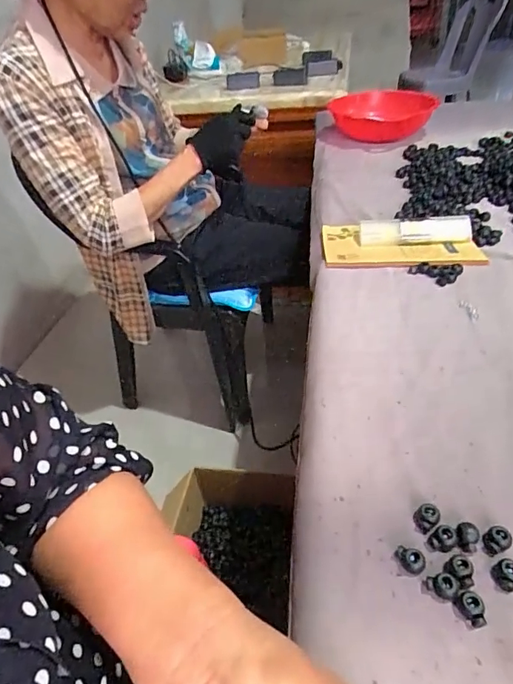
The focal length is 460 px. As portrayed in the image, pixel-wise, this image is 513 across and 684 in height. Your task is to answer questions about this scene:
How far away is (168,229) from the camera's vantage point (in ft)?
2.90

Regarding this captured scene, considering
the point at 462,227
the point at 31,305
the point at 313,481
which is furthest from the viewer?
the point at 31,305

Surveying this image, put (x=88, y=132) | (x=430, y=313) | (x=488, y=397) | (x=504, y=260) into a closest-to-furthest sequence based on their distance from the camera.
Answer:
(x=488, y=397)
(x=430, y=313)
(x=504, y=260)
(x=88, y=132)

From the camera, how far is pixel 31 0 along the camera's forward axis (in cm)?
75.8

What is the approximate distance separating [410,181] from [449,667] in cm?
79.9

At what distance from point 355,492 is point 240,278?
0.66m

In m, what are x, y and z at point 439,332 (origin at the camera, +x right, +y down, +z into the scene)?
(0.201, -0.010, 0.503)

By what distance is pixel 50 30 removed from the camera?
74.5cm

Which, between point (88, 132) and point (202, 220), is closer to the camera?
point (88, 132)

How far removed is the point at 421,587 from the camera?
1.010ft

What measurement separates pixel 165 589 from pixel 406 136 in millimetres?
1131

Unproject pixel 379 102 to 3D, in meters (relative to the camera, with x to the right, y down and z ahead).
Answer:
(0.316, -0.614, 1.173)

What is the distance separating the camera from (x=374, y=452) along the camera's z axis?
1.277 ft

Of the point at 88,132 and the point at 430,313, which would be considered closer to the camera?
the point at 430,313

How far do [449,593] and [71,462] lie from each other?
10.38 inches

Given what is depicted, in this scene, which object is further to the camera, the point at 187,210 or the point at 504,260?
the point at 187,210

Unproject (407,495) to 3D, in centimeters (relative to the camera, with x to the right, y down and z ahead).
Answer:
(11.8, 12.0, 35.7)

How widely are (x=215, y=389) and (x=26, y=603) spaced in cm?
117.3

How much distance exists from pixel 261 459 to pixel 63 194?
2.320 ft

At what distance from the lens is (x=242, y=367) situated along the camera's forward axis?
3.530ft

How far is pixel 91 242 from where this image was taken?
2.611 ft

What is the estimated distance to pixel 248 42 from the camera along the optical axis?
2.32 metres

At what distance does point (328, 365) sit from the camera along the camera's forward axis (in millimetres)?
471
